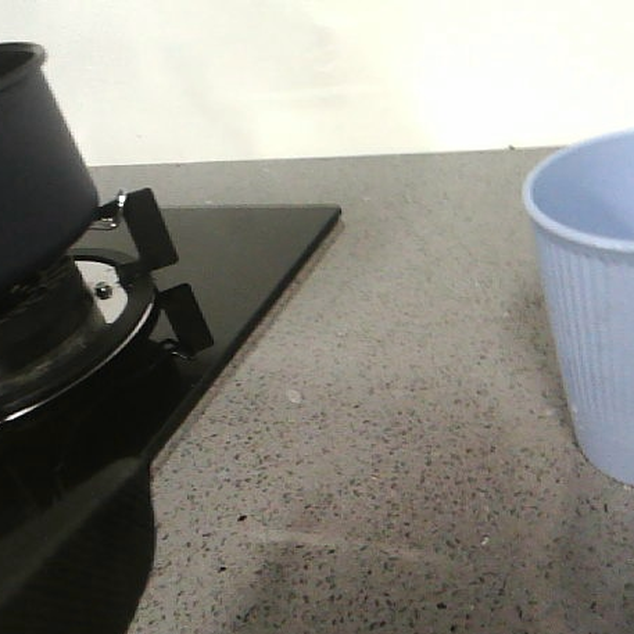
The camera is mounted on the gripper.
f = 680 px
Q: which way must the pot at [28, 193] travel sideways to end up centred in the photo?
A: Right
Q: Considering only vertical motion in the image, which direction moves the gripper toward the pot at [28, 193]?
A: Up
